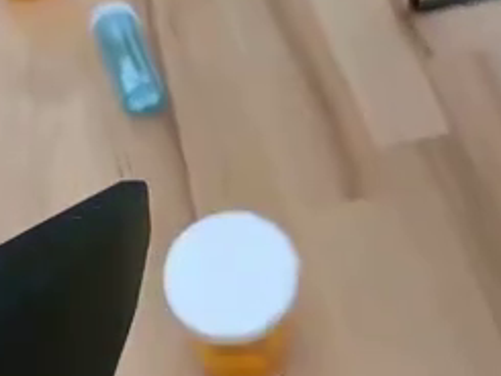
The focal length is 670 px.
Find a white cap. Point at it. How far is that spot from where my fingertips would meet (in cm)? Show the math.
Where the fingertips would meet: at (358, 204), depth ≈ 10.9 cm
White cap: at (232, 260), depth ≈ 22.1 cm
Forward = object depth - fingertip depth = 22.1 - 10.9 = 11.2 cm
Right of the fingertips ≈ -3.1 cm
Down from the fingertips ≈ 3.8 cm
Total distance = √(forward² + right² + down²) = √(11.2² + (-3.1)² + 3.8²) = 12.2 cm
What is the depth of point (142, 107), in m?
0.339
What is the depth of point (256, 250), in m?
0.223
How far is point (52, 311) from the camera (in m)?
0.073
